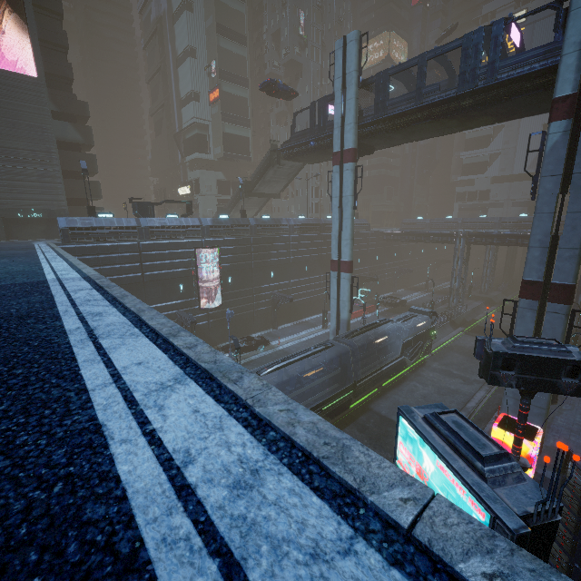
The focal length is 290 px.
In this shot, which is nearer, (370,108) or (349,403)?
(349,403)

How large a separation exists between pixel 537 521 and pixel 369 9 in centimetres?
9853

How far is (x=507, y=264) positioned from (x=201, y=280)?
68.1m

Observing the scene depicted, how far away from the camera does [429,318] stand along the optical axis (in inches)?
1130

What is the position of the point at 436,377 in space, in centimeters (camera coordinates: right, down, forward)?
(1396, 830, 2783)

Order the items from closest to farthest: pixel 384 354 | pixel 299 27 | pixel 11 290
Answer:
pixel 11 290, pixel 384 354, pixel 299 27

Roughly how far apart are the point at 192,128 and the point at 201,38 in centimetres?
1278

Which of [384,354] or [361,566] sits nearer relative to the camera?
[361,566]

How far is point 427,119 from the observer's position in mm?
20078

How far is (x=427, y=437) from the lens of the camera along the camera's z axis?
18.3 ft

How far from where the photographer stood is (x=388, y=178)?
7675 cm

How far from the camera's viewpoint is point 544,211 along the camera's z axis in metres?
15.2

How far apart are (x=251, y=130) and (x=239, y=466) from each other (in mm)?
56454

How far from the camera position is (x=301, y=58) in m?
53.2

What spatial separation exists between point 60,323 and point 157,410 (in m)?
2.90

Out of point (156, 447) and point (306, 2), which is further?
point (306, 2)

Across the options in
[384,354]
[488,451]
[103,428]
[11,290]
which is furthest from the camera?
[384,354]

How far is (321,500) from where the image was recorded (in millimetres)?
1407

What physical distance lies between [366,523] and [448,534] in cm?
33

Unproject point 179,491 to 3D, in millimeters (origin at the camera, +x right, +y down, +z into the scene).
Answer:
(-548, 990, 1431)

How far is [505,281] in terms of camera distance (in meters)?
65.7

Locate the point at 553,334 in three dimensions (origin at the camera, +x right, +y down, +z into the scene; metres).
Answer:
(14.14, 2.37, 15.62)

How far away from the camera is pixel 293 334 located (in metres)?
36.0
